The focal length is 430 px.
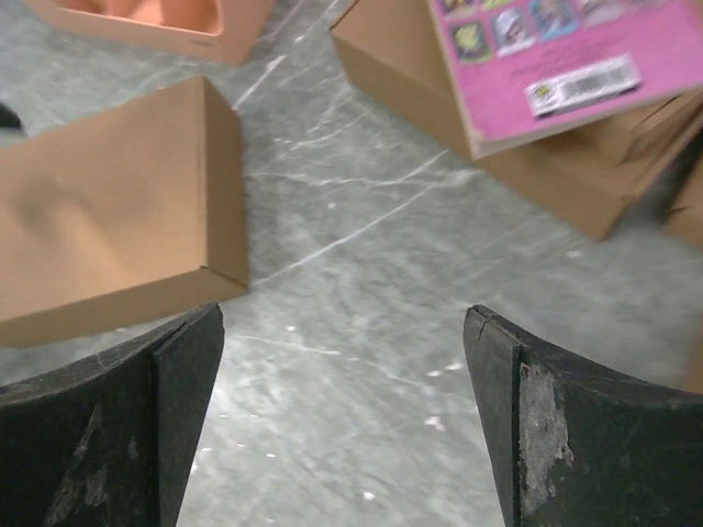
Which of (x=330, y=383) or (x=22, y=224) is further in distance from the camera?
(x=22, y=224)

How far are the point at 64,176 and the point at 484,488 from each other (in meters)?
0.423

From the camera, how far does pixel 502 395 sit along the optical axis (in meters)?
0.109

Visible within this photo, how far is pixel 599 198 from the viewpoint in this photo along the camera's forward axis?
10.27 inches

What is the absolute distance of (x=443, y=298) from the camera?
12.58 inches

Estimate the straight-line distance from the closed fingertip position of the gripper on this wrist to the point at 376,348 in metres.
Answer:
0.181

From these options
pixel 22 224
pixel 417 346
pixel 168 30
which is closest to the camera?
pixel 417 346

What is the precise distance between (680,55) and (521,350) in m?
0.219

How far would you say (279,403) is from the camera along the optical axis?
1.085 feet

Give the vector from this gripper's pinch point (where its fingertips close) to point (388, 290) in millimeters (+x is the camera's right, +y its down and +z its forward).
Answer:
(25, 6, 184)

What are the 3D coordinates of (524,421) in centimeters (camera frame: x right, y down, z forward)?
(3.6, 3.6, 9.5)

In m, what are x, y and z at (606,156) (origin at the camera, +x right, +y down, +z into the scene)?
(0.146, -0.061, 0.253)

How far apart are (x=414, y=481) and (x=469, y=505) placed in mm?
37

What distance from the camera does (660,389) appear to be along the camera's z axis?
74mm

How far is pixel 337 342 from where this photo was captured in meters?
0.332

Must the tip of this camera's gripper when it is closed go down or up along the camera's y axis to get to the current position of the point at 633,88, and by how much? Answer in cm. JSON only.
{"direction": "up", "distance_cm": 10.7}

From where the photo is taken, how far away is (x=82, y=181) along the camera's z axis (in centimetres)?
37.2

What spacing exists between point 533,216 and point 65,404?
12.21 inches

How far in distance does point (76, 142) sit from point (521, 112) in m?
0.382

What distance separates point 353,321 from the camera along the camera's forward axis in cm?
33.4

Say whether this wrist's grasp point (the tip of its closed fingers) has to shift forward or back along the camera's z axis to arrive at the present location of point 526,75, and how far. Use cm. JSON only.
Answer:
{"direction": "forward", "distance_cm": 9.2}

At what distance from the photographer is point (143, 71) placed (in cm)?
48.9

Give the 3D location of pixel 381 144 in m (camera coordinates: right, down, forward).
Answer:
(0.019, -0.100, 0.373)

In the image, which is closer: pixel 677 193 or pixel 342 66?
pixel 677 193

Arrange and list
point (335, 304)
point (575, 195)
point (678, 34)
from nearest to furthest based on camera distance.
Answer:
point (678, 34) < point (575, 195) < point (335, 304)

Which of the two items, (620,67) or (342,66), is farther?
(342,66)

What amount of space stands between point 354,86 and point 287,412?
29.0cm
